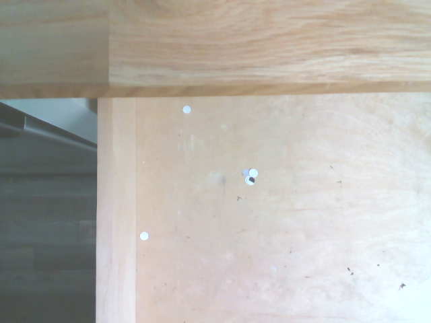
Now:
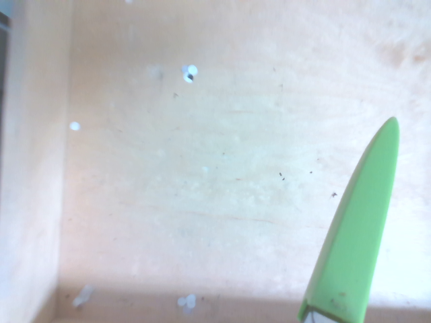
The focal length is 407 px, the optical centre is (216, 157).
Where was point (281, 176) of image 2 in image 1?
[350, 271]
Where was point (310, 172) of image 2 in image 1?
[377, 265]
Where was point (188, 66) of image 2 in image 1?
[248, 170]
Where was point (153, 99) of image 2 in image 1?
[217, 203]
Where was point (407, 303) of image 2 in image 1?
out of view
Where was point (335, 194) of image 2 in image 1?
[403, 284]
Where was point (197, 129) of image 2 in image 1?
[262, 229]
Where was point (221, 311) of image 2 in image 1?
out of view
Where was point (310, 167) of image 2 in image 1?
[377, 260]
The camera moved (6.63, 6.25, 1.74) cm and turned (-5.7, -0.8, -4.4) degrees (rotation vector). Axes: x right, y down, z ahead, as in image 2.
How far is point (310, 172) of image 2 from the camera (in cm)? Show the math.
Same point in image 1: (377, 265)
Lens distortion: small
Without the rotation = (377, 265) rotated by (5.7, 0.8, 4.4) degrees = (373, 235)
Parallax in x = 373 - 310 = 63 px
Pixels from centre = 373 - 216 = 157 px
Depth = (focal length * move right - pixels from centre * move ahead) / parallax = (407 * 6.63 - 157 * 1.74) / 63 = (2698.41 - 273.18) / 63 = 2425.23 / 63 = 38.5 cm
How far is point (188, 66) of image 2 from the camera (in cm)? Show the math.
Same point in image 1: (248, 170)
Lens distortion: small
Without the rotation = (248, 170) rotated by (5.7, 0.8, 4.4) degrees = (254, 132)
Parallax in x = 254 - 188 = 66 px
Pixels from centre = 254 - 216 = 38 px
Depth = (focal length * move right - pixels from centre * move ahead) / parallax = (407 * 6.63 - 38 * 1.74) / 66 = (2698.41 - 66.12) / 66 = 2632.29 / 66 = 39.9 cm
